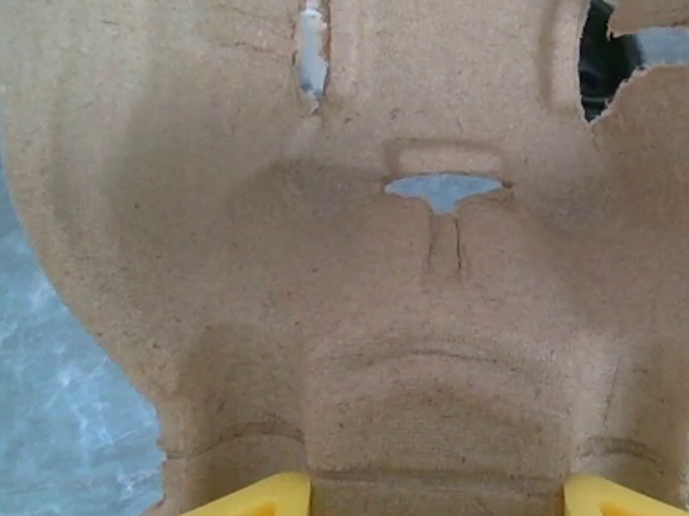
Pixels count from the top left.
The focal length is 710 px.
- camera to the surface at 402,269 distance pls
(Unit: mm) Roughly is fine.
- 93 millimeters
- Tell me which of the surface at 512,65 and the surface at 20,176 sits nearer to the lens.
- the surface at 20,176
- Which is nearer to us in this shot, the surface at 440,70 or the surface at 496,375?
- the surface at 496,375
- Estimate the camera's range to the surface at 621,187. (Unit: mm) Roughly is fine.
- 101 millimeters
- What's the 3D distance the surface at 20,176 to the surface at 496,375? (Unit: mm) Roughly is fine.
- 59 millimeters
